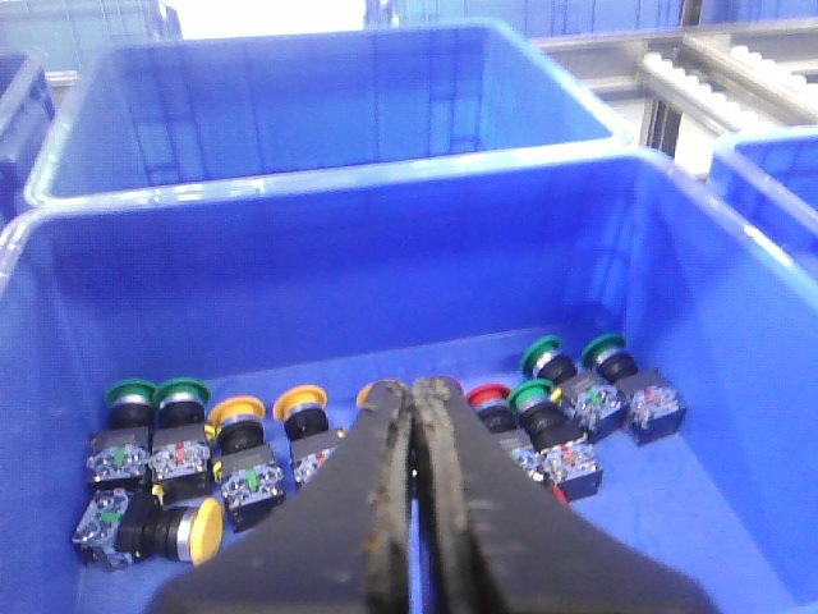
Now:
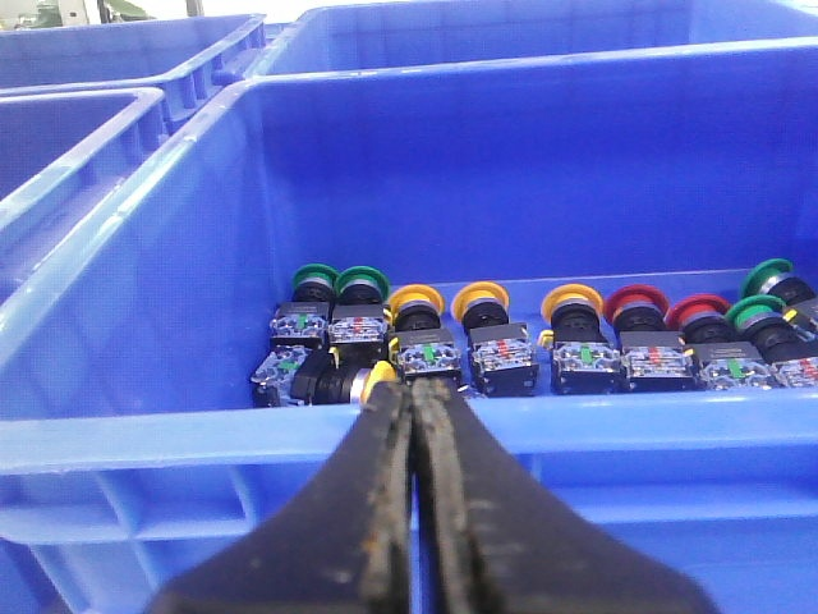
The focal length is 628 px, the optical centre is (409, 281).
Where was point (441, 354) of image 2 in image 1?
[264, 477]
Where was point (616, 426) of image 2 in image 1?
out of view
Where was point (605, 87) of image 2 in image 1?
[398, 203]
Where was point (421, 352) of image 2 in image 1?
[244, 478]
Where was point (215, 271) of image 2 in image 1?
[18, 460]
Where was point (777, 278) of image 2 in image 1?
[549, 354]
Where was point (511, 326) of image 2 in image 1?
[330, 434]
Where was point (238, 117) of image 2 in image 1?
[23, 269]
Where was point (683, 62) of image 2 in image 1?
[463, 180]
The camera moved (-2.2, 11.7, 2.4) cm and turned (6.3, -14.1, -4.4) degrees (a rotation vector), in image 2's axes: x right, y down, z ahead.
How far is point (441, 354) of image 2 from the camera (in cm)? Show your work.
Match in image 1: (264, 477)
Lens distortion: small
Corrected for the turn = (264, 477) rotated by (-6.3, 14.1, 4.4) degrees = (401, 543)
Shift in y = 543 − 354 = 189 px
Pixels from centre = 543 − 281 = 262 px
Depth = (focal length × move down − pixels from centre × move ahead) ÷ shift = (628 × 11.7 − 262 × 2.4) ÷ 189 = (7347.6 − 628.8) ÷ 189 = 6718.8 ÷ 189 = 35.5 cm
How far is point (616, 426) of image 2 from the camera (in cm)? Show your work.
Match in image 1: out of view, so can't triangulate
Depth by eye ≈ 12.9 cm
